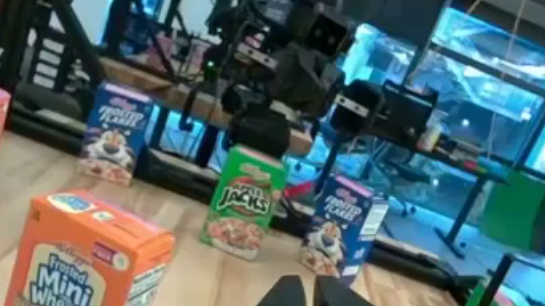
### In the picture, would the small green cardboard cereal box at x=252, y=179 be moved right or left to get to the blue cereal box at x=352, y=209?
Right

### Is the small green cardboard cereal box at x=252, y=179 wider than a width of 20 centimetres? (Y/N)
N

